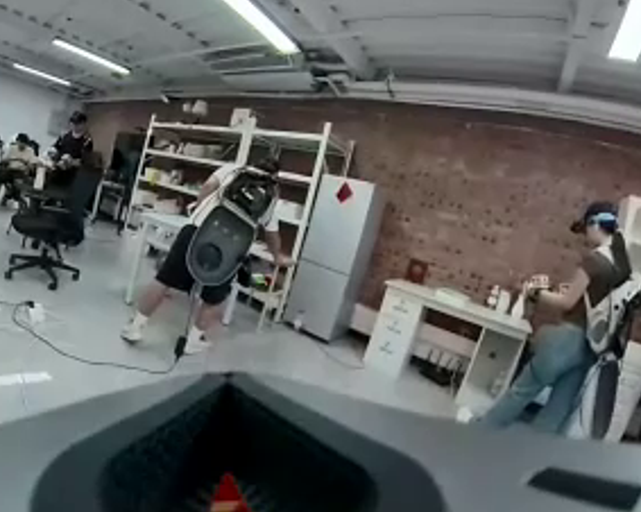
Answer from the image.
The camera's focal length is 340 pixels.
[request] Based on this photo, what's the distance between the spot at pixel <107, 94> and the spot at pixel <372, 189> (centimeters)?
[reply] Approx. 478 centimetres.
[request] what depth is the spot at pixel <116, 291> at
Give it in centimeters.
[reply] Approx. 253 centimetres.
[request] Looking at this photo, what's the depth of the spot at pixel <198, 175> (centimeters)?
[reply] Approx. 420 centimetres.
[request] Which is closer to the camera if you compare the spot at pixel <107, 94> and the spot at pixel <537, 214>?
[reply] The spot at pixel <537, 214>.
